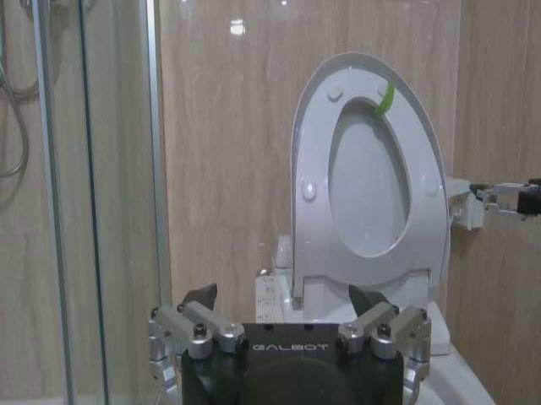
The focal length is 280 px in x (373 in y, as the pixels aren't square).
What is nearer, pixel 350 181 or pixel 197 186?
pixel 350 181

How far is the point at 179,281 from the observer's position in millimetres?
975

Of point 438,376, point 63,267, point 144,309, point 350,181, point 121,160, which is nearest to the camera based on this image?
point 63,267

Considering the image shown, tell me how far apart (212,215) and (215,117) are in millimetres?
259

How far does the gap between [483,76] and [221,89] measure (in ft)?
2.979

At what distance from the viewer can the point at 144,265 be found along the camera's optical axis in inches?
36.03

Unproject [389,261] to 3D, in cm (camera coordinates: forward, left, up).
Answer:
(67.1, -28.5, -10.2)

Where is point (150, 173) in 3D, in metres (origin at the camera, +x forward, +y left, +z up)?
(0.932, 0.419, 0.085)

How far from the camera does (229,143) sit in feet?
3.174

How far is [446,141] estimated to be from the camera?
99.3 centimetres

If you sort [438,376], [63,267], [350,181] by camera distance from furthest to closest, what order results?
[350,181] → [438,376] → [63,267]

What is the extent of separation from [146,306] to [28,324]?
466 mm

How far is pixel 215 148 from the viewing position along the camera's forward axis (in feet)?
3.169

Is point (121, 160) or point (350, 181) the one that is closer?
point (350, 181)

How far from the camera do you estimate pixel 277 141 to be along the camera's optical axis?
3.196ft

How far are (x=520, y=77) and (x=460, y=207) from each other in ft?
1.102

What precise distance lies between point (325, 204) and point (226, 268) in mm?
501

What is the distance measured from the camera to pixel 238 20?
3.110ft

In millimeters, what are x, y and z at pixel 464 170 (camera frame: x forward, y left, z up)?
(998, -703, 98)

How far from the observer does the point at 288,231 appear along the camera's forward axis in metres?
1.005

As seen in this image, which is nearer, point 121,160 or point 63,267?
point 63,267

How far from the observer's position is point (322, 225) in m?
0.620

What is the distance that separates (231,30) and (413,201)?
2.370 ft
